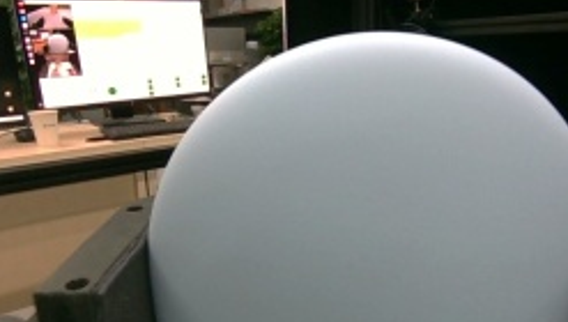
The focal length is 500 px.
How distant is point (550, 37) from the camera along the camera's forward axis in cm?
102.8

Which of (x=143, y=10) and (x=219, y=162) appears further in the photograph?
(x=143, y=10)

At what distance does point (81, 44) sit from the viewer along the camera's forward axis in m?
1.717

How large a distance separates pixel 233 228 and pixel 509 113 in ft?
0.152

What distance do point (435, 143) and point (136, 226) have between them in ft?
0.178

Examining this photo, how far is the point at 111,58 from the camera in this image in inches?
70.12

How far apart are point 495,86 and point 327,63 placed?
0.027 meters

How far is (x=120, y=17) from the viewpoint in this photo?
177.8 cm

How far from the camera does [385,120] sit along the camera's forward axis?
0.075 metres

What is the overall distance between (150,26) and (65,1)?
0.281 m

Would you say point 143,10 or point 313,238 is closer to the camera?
point 313,238

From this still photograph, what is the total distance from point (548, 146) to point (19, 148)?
5.044 ft

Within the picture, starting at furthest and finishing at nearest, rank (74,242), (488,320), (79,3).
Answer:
(79,3)
(74,242)
(488,320)

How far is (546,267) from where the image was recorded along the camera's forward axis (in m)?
0.073

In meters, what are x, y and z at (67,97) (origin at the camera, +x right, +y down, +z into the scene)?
(-0.711, -0.207, 1.721)

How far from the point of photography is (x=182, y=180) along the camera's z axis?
0.081 m

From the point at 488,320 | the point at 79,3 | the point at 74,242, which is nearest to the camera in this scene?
the point at 488,320

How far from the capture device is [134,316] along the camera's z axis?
80 millimetres

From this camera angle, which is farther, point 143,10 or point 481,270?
point 143,10

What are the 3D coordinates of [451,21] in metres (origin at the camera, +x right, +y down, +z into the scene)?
(0.403, -0.333, 1.184)

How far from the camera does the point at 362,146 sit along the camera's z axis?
0.075 meters

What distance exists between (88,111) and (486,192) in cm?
197.9

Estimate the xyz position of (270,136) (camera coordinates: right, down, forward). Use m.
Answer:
(-0.002, -0.004, 0.077)
